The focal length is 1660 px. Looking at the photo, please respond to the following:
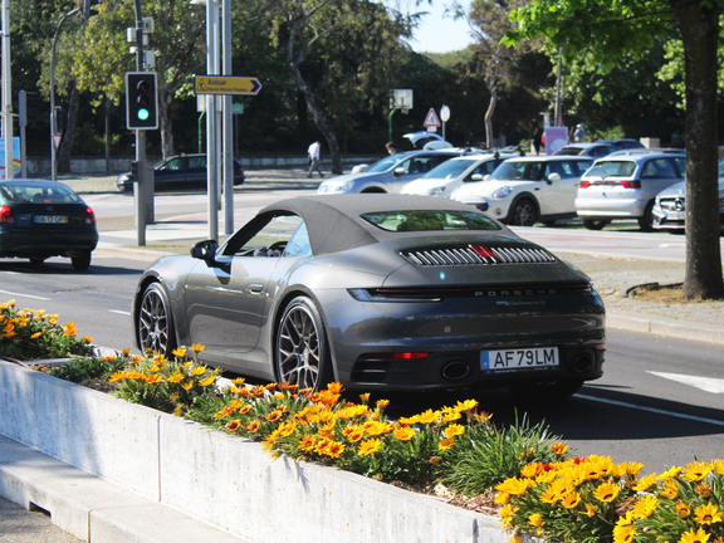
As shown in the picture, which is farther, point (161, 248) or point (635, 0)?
point (161, 248)

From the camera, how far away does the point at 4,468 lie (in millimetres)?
8137

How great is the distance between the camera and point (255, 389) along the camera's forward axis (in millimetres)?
7512

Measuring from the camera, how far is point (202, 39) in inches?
2969

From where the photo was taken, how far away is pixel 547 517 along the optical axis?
16.0 feet

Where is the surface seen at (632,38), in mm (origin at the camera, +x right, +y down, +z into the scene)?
(3284, -2826, 20114)

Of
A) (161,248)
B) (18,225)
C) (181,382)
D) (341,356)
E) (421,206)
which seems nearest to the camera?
(181,382)

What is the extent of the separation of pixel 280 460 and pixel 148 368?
217 cm

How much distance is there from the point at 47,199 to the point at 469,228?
18.6 meters

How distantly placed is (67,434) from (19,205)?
2001 cm

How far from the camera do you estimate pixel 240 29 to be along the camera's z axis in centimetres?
7399

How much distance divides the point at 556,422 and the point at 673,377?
3085 millimetres

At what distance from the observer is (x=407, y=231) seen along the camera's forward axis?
412 inches

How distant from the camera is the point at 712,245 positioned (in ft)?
61.3

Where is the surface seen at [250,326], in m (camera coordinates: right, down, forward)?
(-0.72, 0.36, 10.82)

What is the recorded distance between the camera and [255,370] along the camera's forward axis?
35.3ft

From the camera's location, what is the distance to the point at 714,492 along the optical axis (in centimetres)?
476

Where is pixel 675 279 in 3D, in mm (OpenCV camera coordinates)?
(4046, 105, 21404)

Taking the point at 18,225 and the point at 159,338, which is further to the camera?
the point at 18,225

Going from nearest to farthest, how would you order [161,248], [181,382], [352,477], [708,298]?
[352,477] < [181,382] < [708,298] < [161,248]

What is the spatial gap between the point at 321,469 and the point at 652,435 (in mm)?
4208

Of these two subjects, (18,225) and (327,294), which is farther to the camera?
(18,225)

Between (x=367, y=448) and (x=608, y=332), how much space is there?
1146 centimetres
